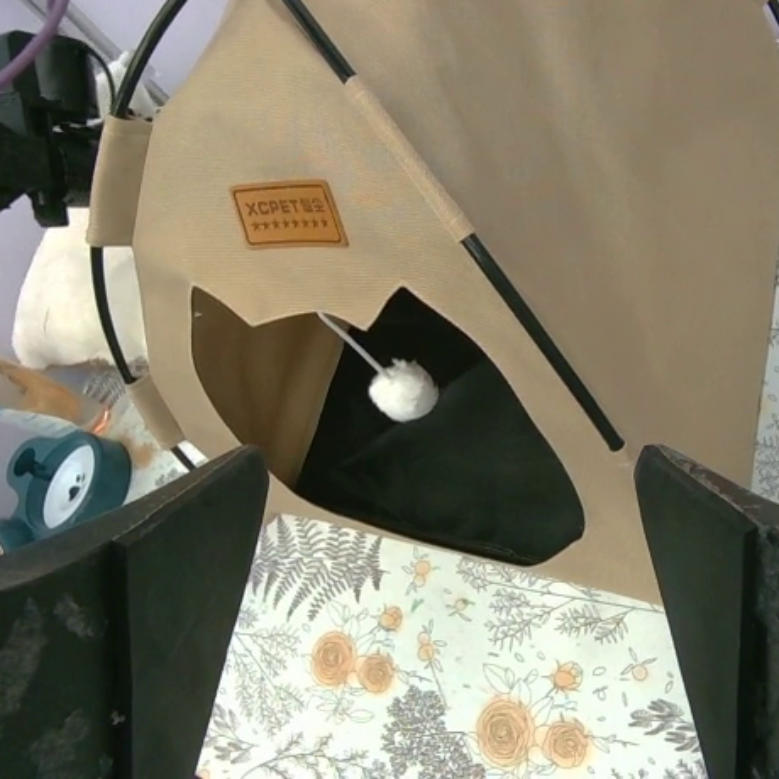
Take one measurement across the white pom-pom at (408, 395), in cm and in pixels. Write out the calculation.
Actual size ≈ 3.8 cm
Edges: (383, 370), (426, 413)
Apparent size = √((426 - 383)² + (413 - 370)²) = 61 px
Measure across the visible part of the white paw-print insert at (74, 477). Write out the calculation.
Actual size ≈ 8.8 cm
Edges: (49, 527), (89, 448)
Apparent size = √((89 - 49)² + (527 - 448)²) = 89 px
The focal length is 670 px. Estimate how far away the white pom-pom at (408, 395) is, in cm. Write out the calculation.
Depth = focal length · actual size / apparent size = 670 · 3.8 / 61 = 41.7 cm
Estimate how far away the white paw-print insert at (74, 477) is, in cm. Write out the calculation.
Depth = focal length · actual size / apparent size = 670 · 8.8 / 89 = 66.2 cm
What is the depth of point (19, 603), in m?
0.068
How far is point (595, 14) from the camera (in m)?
0.328
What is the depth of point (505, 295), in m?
0.243
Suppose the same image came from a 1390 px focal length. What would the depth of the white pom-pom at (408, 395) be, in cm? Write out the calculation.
Depth = focal length · actual size / apparent size = 1390 · 3.8 / 61 = 86.6 cm
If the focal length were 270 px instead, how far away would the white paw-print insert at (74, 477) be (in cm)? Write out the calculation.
Depth = focal length · actual size / apparent size = 270 · 8.8 / 89 = 26.7 cm
